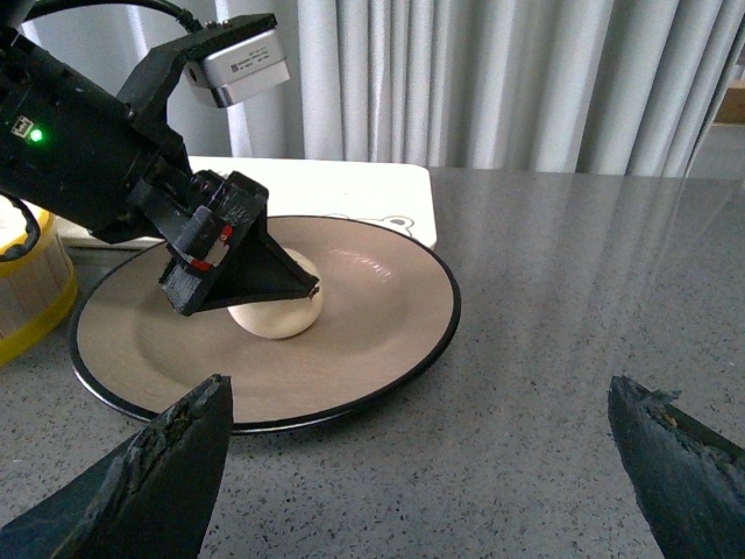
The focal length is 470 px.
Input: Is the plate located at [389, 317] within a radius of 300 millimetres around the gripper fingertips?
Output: Yes
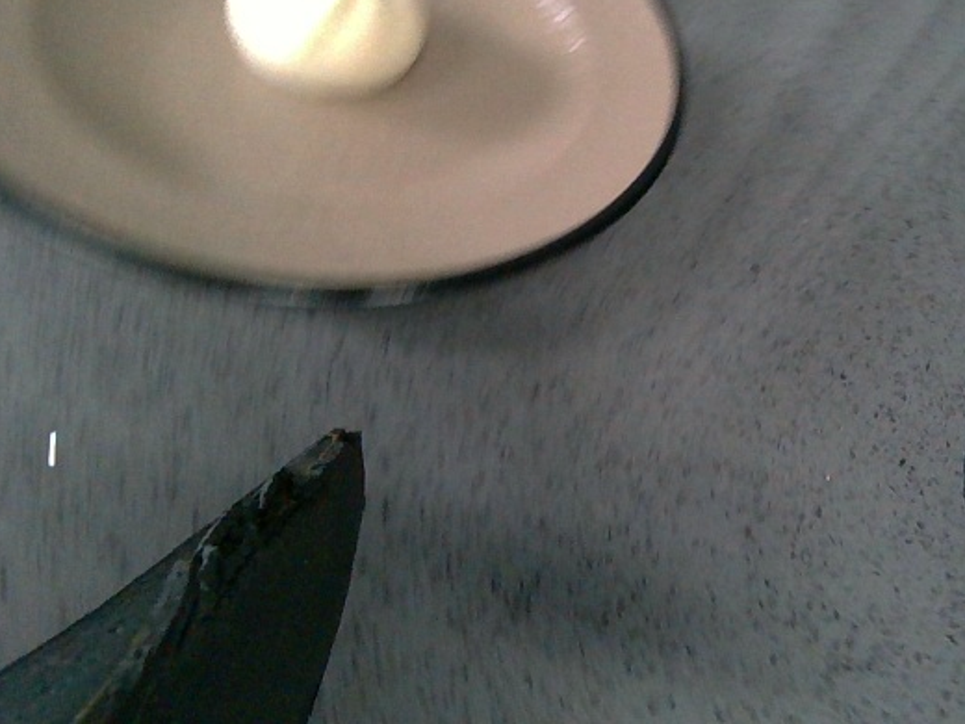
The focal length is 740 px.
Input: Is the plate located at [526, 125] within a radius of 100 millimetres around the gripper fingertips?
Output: No
